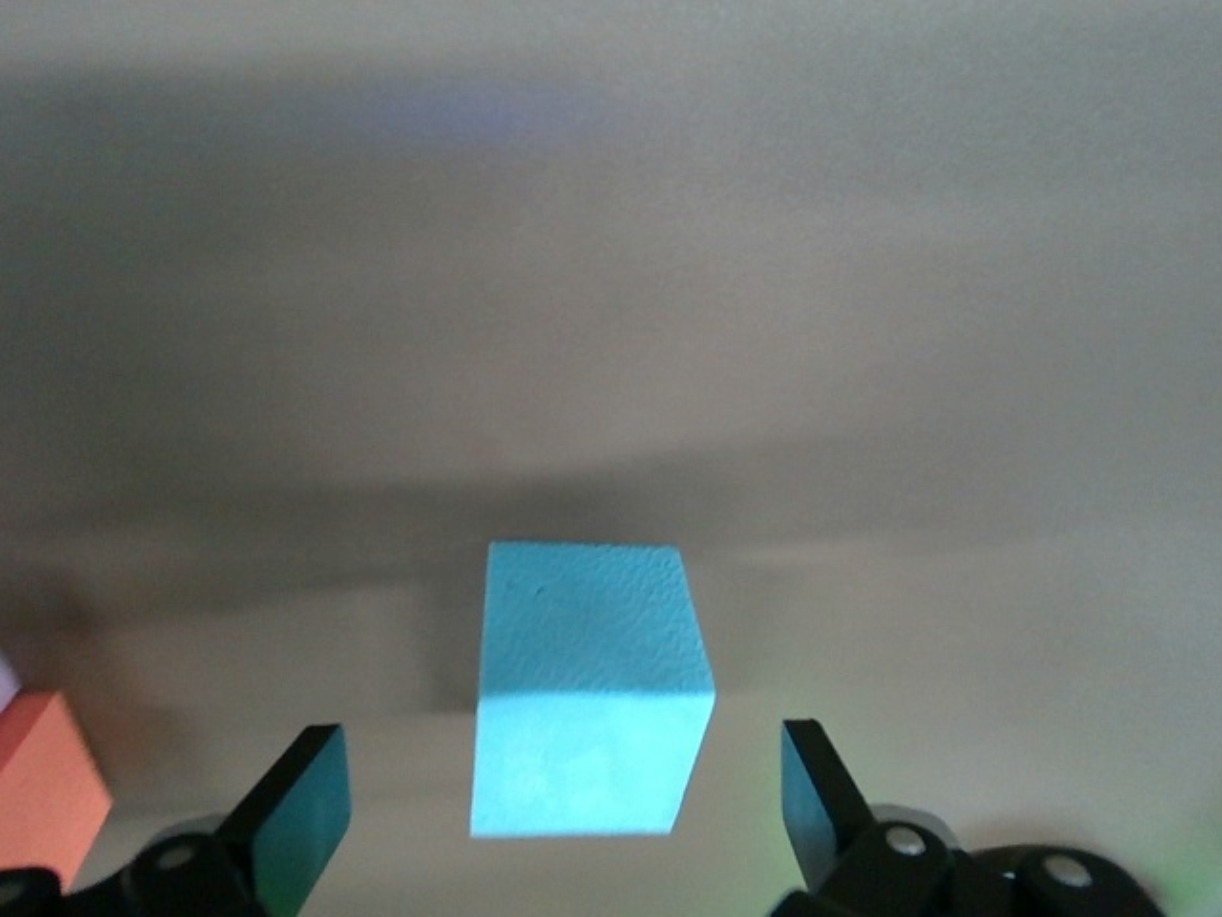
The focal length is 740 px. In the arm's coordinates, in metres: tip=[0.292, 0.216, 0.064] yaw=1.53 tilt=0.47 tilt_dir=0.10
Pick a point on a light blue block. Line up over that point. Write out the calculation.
Light blue block: at (589, 690)
Where the gripper would land: (564, 669)
Offset right in the image ≈ 0.005 m
Offset up in the image ≈ -0.003 m
Image right, in the arm's axes = (cos(yaw), sin(yaw)) = (cos(1.53), sin(1.53)) = (0.041, 0.999)
Image up, in the arm's axes = (-sin(yaw), cos(yaw)) = (-0.999, 0.041)
Move = offset right * image right + offset up * image up = 0.005 * (0.041, 0.999) + (-0.003) * (-0.999, 0.041) = (0.003, 0.005) m
New position = tip + move = (0.292, 0.216) + (0.003, 0.005) = (0.295, 0.221) m
Length of the move = sqrt(0.003^2 + 0.005^2) = 0.006 m
Already lined up (within 0.02 m)? 0.006 < 0.02, so yes
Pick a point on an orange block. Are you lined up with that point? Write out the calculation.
Orange block: at (48, 805)
Where the gripper would land: (564, 669)
Offset right in the image ≈ -0.168 m
Offset up in the image ≈ -0.080 m
Image right, in the arm's axes = (cos(yaw), sin(yaw)) = (cos(1.53), sin(1.53)) = (0.041, 0.999)
Image up, in the arm's axes = (-sin(yaw), cos(yaw)) = (-0.999, 0.041)
Move = offset right * image right + offset up * image up = -0.168 * (0.041, 0.999) + (-0.080) * (-0.999, 0.041) = (0.073, -0.171) m
New position = tip + move = (0.292, 0.216) + (0.073, -0.171) = (0.365, 0.045) m
Length of the move = sqrt(0.073^2 + (-0.171)^2) = 0.186 m
Lined up (within 0.02 m)? 0.186 >= 0.02, so no
